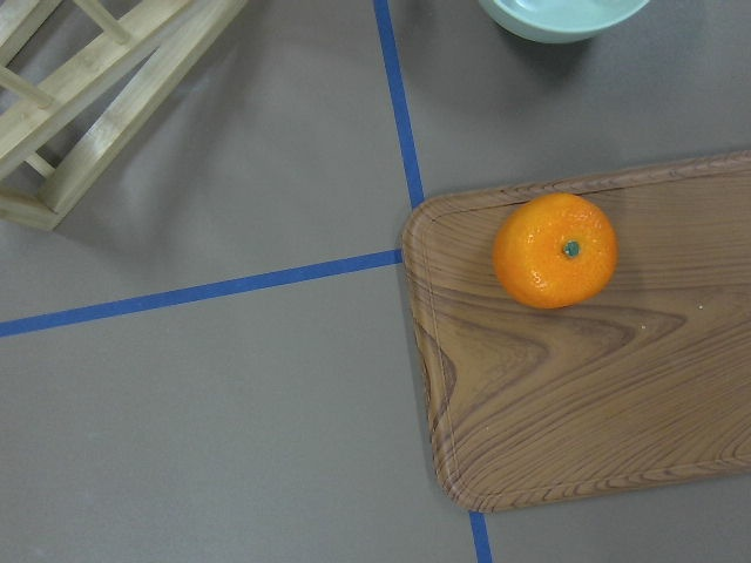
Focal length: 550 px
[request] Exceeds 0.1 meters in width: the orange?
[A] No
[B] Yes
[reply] [A]
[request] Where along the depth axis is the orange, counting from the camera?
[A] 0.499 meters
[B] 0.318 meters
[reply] [B]
